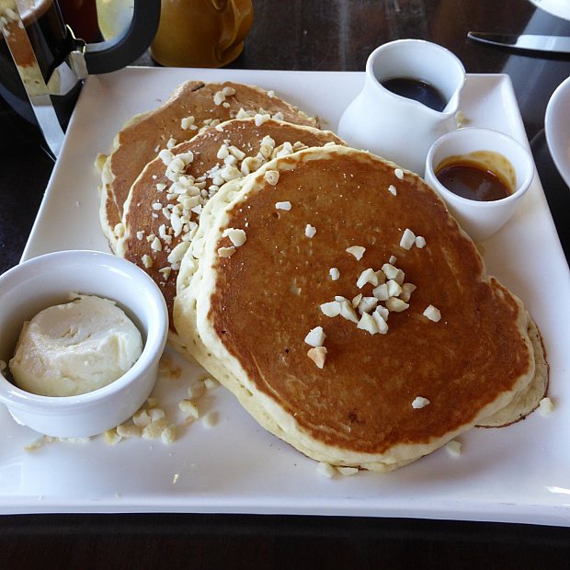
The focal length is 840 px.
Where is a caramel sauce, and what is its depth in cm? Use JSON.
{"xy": [477, 176], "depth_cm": 42.0}
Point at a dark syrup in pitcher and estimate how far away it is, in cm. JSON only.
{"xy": [416, 91], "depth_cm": 44.2}
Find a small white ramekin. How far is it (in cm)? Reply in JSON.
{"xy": [474, 210], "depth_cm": 39.6}
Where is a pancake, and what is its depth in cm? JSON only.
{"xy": [350, 356], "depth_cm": 35.0}
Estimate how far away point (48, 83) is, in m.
0.429
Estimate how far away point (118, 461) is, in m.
0.348
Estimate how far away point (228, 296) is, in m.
0.353
